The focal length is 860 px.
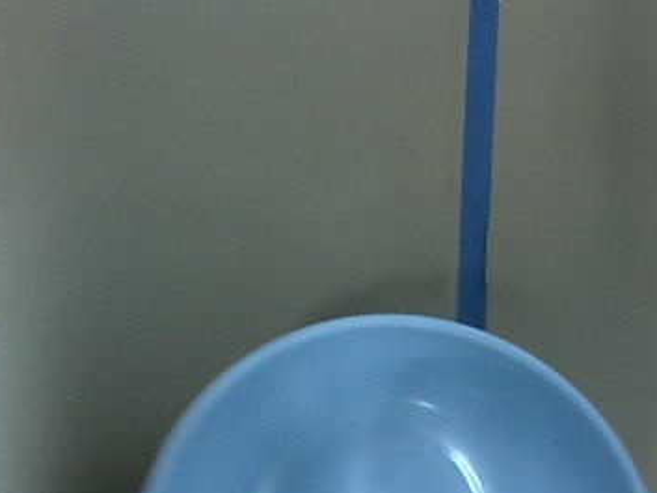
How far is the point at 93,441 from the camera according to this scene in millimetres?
272

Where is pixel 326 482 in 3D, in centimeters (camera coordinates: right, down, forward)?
(0.0, 7.1, 26.1)

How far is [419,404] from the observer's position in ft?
0.86

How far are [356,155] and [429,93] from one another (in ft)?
0.10

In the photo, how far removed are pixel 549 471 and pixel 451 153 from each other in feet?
0.34

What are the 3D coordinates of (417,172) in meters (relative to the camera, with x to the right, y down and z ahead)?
(0.029, -0.024, 0.278)

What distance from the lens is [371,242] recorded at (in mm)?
278

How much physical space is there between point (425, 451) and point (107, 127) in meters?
0.14

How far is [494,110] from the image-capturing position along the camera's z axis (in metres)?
0.28

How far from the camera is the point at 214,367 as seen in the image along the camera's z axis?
0.28 m

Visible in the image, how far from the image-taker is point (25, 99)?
0.27 m

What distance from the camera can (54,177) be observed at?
10.69 inches

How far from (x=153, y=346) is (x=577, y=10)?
17.6 cm

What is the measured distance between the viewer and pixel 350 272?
0.28m

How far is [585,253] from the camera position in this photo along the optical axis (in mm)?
282

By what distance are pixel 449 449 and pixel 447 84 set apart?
4.58 inches

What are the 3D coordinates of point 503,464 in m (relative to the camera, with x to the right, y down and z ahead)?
(0.053, 0.065, 0.259)

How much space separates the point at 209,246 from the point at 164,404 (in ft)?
0.17

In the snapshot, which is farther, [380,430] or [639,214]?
[639,214]
